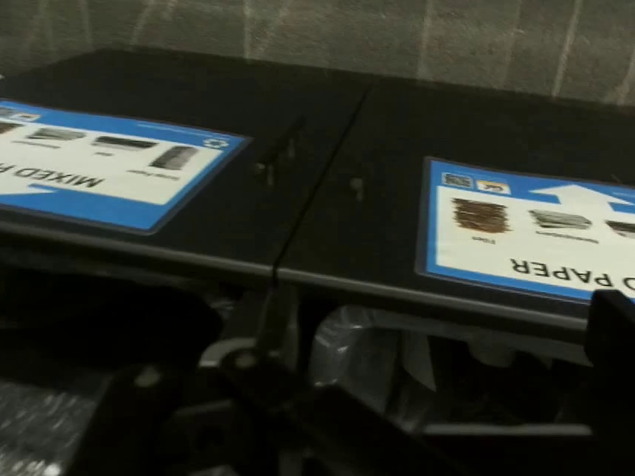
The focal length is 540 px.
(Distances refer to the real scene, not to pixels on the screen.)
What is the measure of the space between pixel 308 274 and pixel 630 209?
12.58 inches

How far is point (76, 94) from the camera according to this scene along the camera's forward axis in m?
0.666

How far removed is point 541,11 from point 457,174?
0.504 metres

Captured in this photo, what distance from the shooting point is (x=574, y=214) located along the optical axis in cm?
46.5

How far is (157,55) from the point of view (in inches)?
35.74

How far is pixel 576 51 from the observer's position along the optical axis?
879mm

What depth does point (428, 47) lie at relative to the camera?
36.45 inches

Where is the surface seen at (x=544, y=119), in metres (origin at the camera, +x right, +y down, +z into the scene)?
(0.315, -0.165, 0.743)

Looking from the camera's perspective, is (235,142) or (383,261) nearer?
(383,261)

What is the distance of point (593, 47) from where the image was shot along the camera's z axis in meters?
0.872

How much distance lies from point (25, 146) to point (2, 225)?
0.155 m

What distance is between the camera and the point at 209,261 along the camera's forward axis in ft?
1.202

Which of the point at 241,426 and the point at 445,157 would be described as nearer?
the point at 241,426

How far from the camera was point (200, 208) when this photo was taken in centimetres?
42.7

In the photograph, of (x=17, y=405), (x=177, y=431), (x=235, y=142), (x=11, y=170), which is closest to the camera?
(x=177, y=431)

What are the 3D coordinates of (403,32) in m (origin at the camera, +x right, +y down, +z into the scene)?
(0.148, -0.353, 0.923)

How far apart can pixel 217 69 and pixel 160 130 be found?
32.0 centimetres
